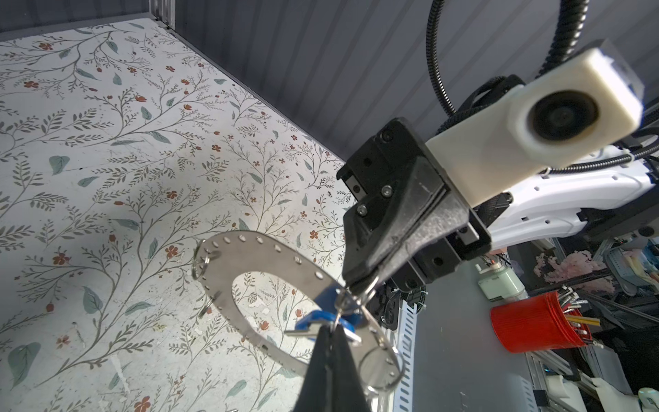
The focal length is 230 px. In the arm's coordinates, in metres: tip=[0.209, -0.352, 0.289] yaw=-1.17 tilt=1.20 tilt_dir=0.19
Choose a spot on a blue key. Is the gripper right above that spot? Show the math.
Blue key: pixel (313, 318)
Where the gripper would land: (223, 386)
Gap right in the image ≈ -0.002 m
Gap up in the image ≈ 0.010 m
Image right, in the arm's axes = (cos(yaw), sin(yaw)) = (cos(-1.17), sin(-1.17)) = (0.390, -0.921)
Image up, in the arm's axes = (-sin(yaw), cos(yaw)) = (0.921, 0.390)
Move = gap right * image right + gap up * image up = -0.002 * (0.390, -0.921) + 0.010 * (0.921, 0.390) = (0.008, 0.006) m
Target = tip + move = (0.209, -0.352) + (0.008, 0.006) = (0.217, -0.346) m
Distance to move = sqrt(0.008^2 + 0.006^2) = 0.010 m
Lined up (within 0.02 m)? 0.010 < 0.02, so yes
